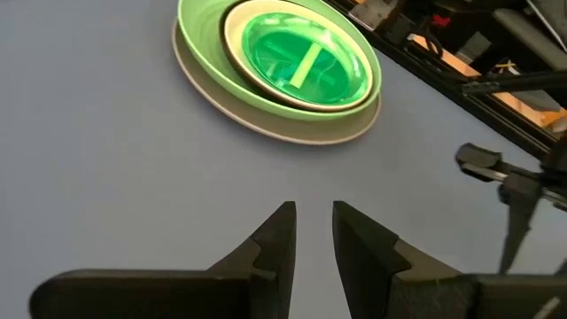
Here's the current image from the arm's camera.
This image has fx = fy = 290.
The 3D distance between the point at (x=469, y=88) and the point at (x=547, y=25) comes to 419 millimeters.
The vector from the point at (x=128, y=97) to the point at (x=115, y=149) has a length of 59 millimeters.
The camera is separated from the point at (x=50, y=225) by 193 millimeters.
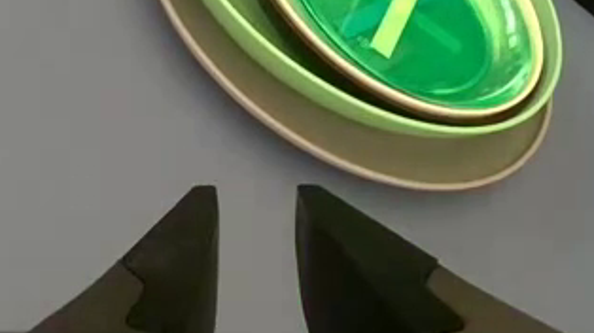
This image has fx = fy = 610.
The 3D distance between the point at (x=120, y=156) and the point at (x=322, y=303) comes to 183 millimeters.
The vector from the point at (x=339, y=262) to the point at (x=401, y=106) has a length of 223 millimeters.
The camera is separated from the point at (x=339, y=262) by 83 millimeters.
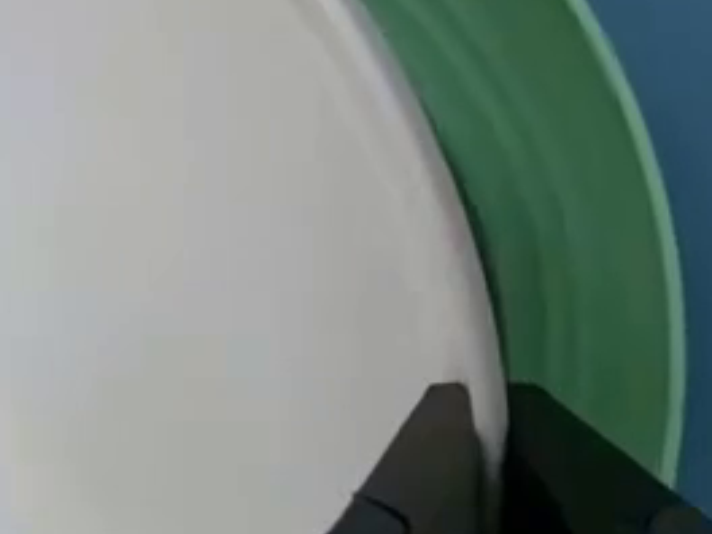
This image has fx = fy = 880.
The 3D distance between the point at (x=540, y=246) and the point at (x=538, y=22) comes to 43 millimeters.
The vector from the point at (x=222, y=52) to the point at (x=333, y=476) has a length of 56 millimeters.
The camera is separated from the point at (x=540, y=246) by 175 millimeters.
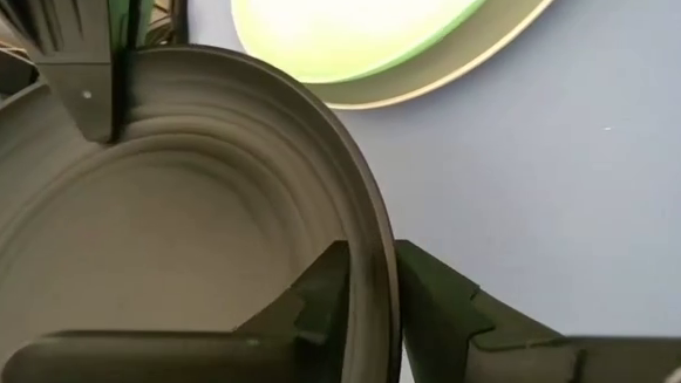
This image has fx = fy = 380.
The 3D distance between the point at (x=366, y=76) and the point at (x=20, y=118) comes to 168 millimeters.
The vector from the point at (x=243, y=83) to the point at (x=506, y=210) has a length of 147 millimeters.
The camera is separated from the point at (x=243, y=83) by 129 millimeters.
